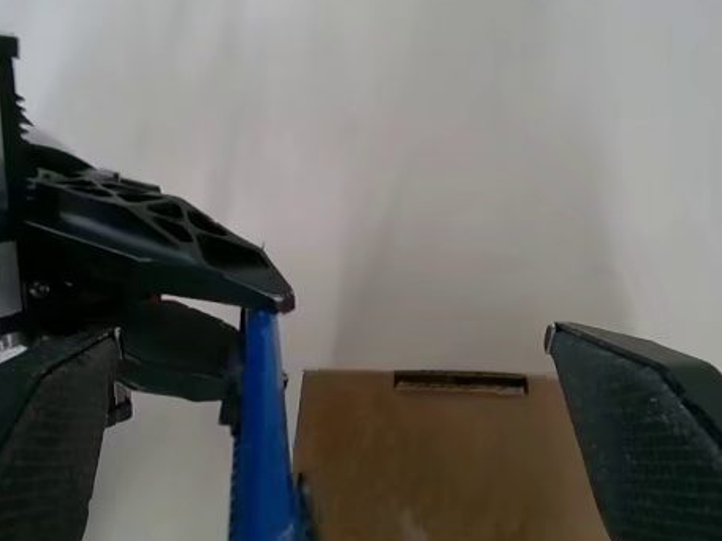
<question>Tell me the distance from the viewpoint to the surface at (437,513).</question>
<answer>Roughly 5.5in from the viewpoint.</answer>
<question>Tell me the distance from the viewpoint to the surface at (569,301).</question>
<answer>Roughly 8.0in from the viewpoint.</answer>
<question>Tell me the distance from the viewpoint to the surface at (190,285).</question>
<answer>Roughly 5.1in from the viewpoint.</answer>
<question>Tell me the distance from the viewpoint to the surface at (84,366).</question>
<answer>Roughly 3.2in from the viewpoint.</answer>
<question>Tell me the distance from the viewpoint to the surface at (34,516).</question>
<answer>Roughly 2.5in from the viewpoint.</answer>
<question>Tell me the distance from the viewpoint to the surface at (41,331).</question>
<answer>Roughly 5.8in from the viewpoint.</answer>
